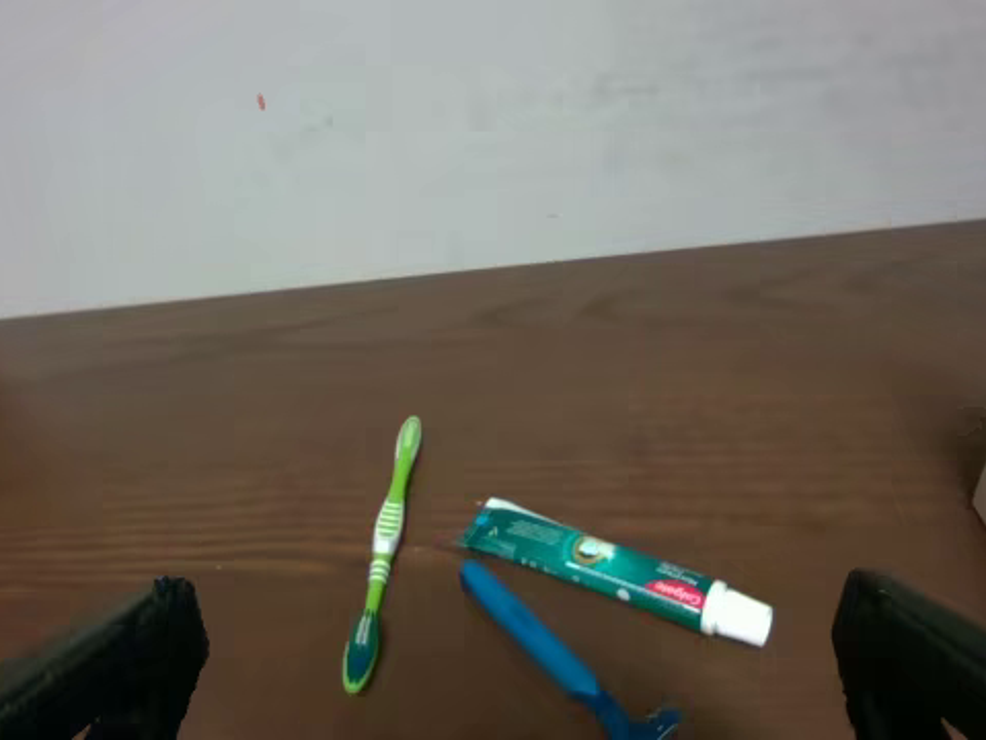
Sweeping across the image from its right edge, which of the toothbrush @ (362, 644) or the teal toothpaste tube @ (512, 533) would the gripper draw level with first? the teal toothpaste tube
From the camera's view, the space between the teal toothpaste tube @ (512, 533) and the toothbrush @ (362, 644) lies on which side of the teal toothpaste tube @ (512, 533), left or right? left
